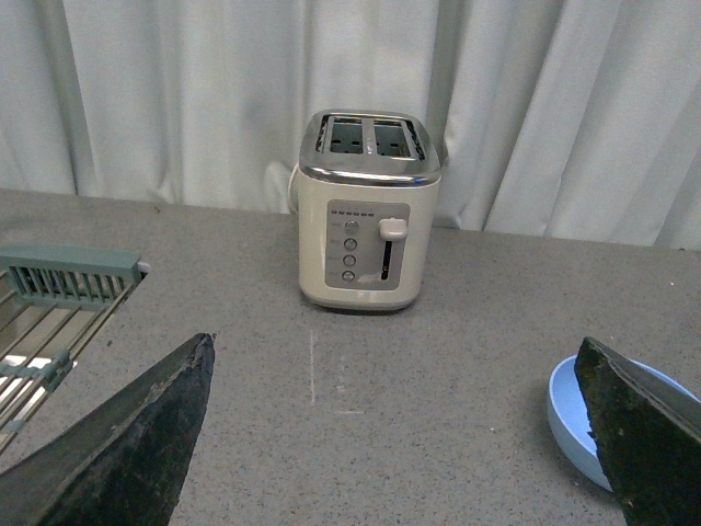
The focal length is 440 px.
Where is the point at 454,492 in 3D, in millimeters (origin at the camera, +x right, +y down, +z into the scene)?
(84, 180, 350)

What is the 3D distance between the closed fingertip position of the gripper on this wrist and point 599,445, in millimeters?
46

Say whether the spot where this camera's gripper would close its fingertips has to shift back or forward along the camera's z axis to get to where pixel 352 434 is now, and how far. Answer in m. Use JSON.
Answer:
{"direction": "forward", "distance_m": 0.288}

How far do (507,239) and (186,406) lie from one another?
0.701m

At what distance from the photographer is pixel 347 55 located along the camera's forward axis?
2.007 feet

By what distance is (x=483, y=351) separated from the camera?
49.2cm

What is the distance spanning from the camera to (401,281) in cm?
49.9

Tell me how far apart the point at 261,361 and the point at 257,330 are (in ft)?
0.160

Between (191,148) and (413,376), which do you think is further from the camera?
(191,148)

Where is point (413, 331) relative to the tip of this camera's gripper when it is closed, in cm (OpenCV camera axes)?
(6.4, 5.4, 41.1)

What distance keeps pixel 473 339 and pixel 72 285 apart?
0.552 m

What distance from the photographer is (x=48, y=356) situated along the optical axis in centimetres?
52.0

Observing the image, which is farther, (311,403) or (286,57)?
(286,57)

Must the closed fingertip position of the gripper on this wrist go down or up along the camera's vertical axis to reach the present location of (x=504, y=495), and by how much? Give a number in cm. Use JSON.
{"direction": "down", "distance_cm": 16.4}

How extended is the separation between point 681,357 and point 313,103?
1.910 ft

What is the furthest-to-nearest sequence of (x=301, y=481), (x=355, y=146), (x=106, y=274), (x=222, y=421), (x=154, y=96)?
(x=154, y=96) → (x=106, y=274) → (x=355, y=146) → (x=222, y=421) → (x=301, y=481)

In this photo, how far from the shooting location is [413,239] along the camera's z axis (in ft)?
1.536

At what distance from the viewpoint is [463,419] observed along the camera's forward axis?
41.1 centimetres

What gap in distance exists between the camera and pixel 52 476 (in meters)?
0.059

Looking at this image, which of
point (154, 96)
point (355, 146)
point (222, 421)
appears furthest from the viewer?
point (154, 96)

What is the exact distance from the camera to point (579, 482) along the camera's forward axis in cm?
36.2

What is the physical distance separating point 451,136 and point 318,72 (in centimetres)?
21.2

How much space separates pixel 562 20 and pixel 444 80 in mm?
159

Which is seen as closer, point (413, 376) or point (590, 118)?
point (413, 376)

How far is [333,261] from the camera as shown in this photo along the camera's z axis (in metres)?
0.479

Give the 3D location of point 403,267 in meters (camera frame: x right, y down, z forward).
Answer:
(0.059, -0.002, 0.488)

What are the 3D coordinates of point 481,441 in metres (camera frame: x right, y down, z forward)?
(0.118, 0.155, 0.392)
